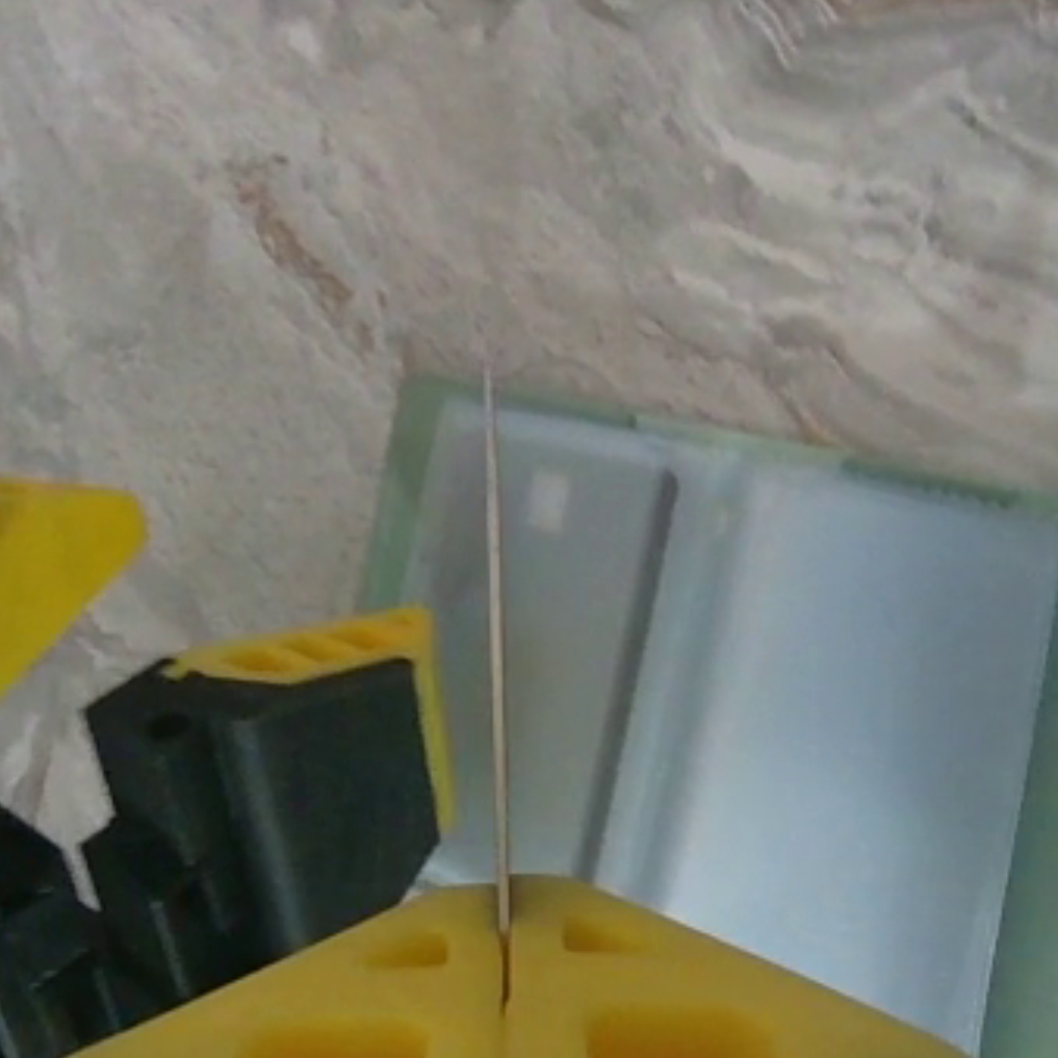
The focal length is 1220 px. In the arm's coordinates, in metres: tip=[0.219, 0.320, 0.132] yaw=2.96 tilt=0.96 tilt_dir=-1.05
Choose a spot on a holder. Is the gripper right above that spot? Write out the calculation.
Holder: at (862, 669)
Where the gripper would land: (1044, 854)
Offset right in the image: about -0.025 m
Offset up in the image: about 0.028 m
Image right, in the arm's axes = (cos(yaw), sin(yaw)) = (cos(2.96), sin(2.96)) = (-0.984, 0.181)
Image up, in the arm's axes = (-sin(yaw), cos(yaw)) = (-0.181, -0.984)
Move = offset right * image right + offset up * image up = -0.025 * (-0.984, 0.181) + 0.028 * (-0.181, -0.984) = (0.020, -0.032) m
Target = tip + move = (0.219, 0.320) + (0.020, -0.032) = (0.239, 0.288) m
Distance to move = sqrt(0.020^2 + (-0.032)^2) = 0.038 m
Lined up (within 0.02 m)? 0.038 >= 0.02, so no
